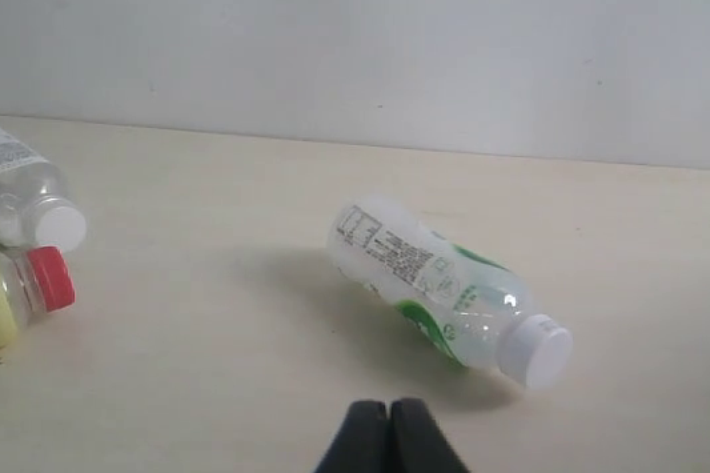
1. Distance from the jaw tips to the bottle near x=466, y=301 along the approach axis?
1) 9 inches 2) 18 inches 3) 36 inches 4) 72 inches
1
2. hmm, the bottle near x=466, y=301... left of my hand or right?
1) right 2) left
1
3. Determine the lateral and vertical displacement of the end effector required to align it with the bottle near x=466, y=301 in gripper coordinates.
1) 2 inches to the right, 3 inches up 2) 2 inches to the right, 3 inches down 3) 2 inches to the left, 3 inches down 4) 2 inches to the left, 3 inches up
2
